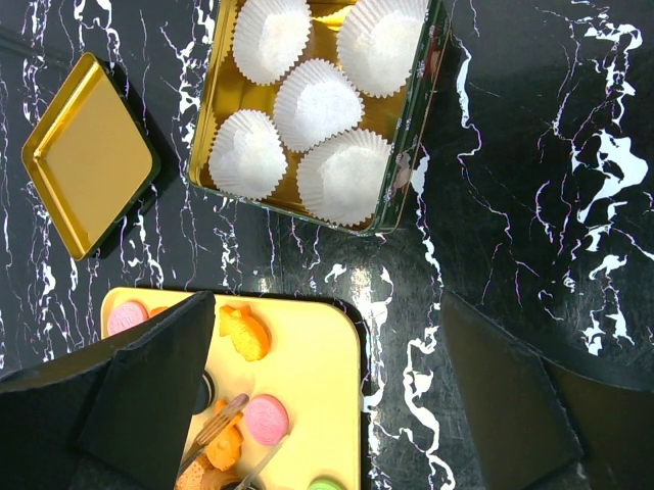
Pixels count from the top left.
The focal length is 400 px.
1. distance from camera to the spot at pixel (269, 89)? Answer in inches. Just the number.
12.9
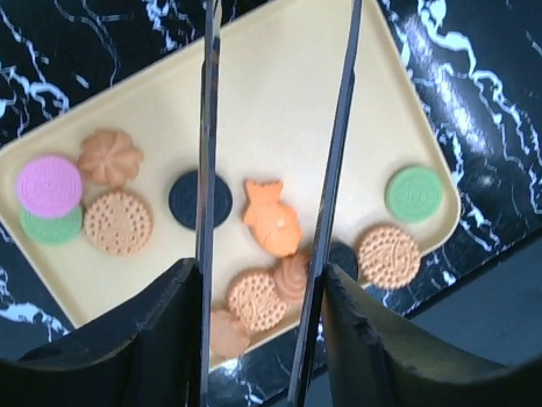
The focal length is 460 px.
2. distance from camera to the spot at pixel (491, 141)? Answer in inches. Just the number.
14.4
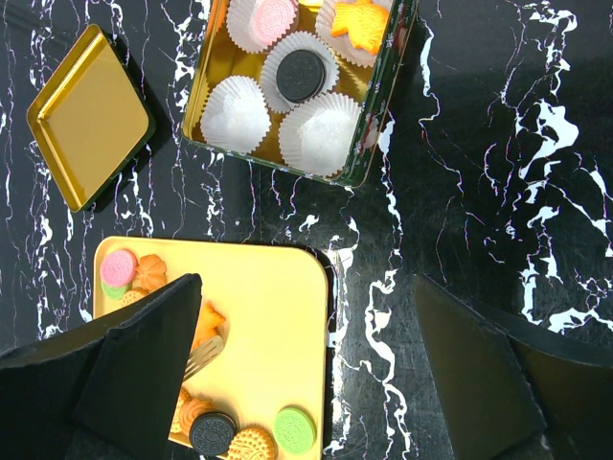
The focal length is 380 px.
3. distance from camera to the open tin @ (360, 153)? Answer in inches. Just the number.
11.6
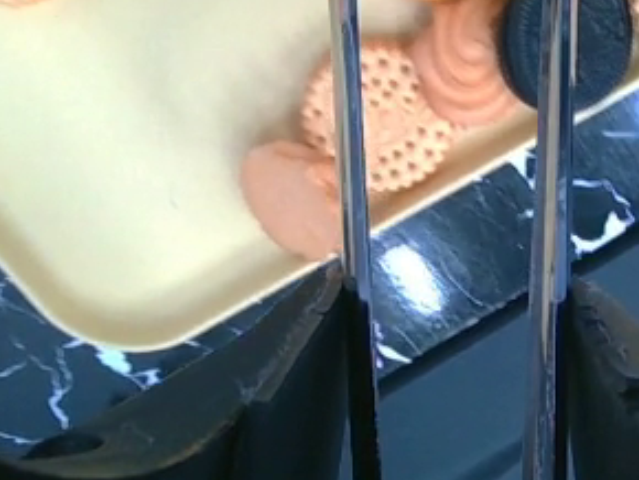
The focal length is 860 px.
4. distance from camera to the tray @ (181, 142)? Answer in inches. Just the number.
11.2
